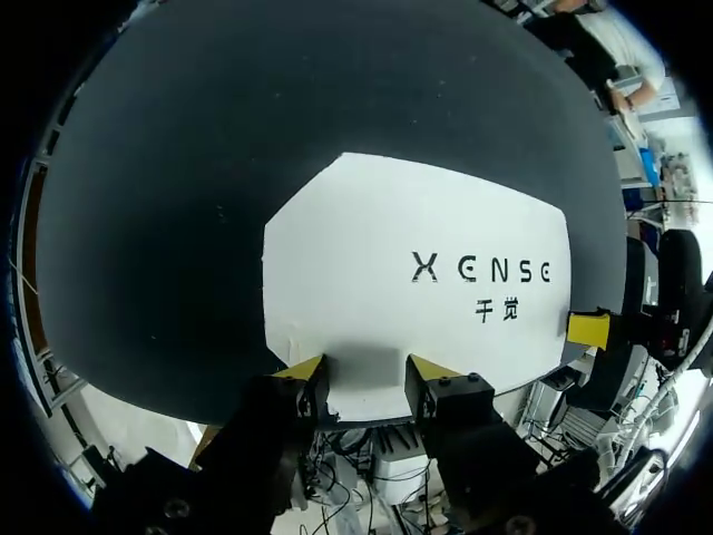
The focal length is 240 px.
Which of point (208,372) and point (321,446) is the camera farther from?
point (321,446)
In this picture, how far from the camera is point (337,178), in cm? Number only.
15
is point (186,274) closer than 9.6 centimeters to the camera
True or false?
false
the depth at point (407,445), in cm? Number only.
79
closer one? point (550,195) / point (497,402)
point (550,195)
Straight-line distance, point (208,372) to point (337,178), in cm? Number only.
17
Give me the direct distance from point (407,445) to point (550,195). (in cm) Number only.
99
